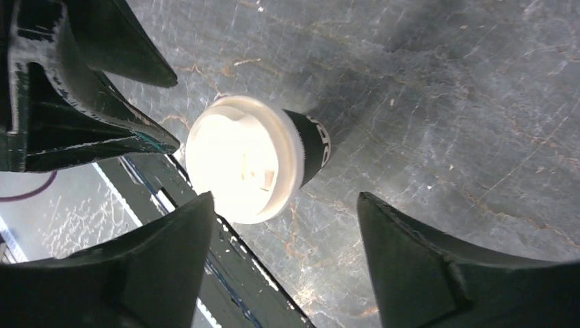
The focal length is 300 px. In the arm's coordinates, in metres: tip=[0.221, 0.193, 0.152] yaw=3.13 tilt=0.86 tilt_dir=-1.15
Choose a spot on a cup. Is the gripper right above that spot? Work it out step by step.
Cup: pixel (258, 145)
Going straight down, the gripper lands at: (354, 164)
Offset right in the image ≈ -0.030 m
Offset up in the image ≈ 0.025 m
Image right, in the arm's axes = (cos(yaw), sin(yaw)) = (cos(3.13), sin(3.13)) = (-1.000, 0.012)
Image up, in the arm's axes = (-sin(yaw), cos(yaw)) = (-0.012, -1.000)
Move = offset right × image right + offset up × image up = -0.030 × (-1.000, 0.012) + 0.025 × (-0.012, -1.000) = (0.030, -0.025) m
Goal = tip + move = (0.221, 0.193) + (0.030, -0.025) = (0.251, 0.168) m
Distance to move = √(0.030² + (-0.025)²) = 0.039 m
Lined up (within 0.02 m)? 0.039 ≥ 0.02, so no
